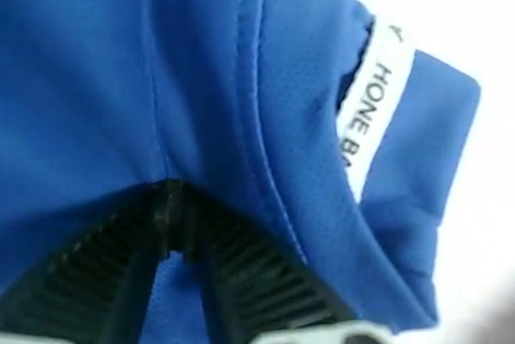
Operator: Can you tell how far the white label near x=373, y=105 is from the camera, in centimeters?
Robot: Roughly 11.4 cm
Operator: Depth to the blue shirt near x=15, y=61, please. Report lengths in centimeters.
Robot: Roughly 11.5 cm
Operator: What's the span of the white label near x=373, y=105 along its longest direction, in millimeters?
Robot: Roughly 33 mm
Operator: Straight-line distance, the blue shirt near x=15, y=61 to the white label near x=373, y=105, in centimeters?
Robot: Roughly 8.3 cm
